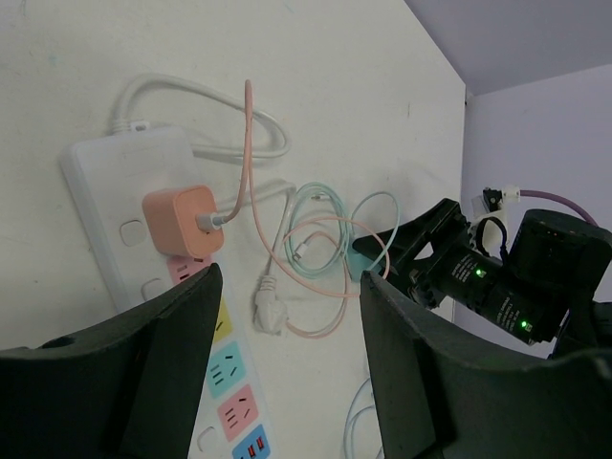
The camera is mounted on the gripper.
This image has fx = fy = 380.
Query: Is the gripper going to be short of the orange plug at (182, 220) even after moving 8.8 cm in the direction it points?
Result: No
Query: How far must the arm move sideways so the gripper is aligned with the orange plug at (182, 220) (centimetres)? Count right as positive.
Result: -6.6
